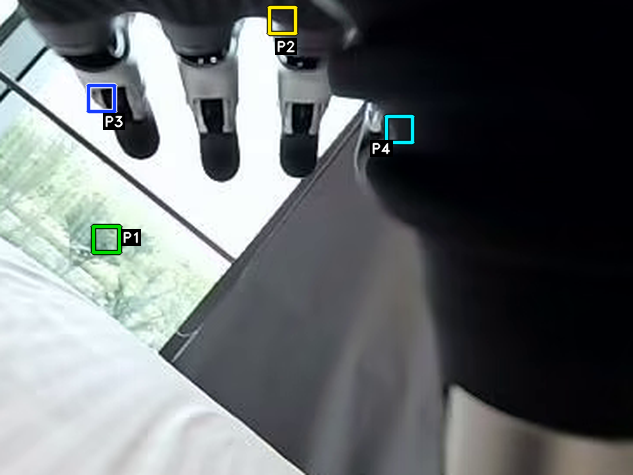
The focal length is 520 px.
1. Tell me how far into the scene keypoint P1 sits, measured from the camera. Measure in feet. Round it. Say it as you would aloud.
seven feet
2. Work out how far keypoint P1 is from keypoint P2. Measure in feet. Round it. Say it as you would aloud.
seven feet
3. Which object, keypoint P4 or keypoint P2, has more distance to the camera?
keypoint P2
